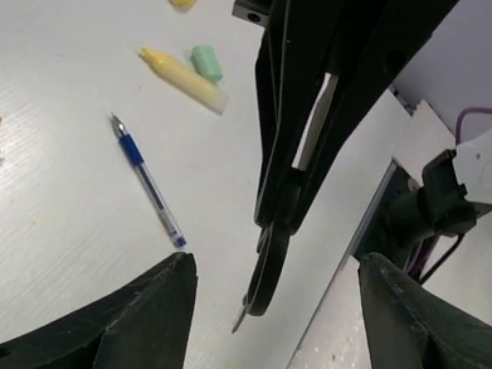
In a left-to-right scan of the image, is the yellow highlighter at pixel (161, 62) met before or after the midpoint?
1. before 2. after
1
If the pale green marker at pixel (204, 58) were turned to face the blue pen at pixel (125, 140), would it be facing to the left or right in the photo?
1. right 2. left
2
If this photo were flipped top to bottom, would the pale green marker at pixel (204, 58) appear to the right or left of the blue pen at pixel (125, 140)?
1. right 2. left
1
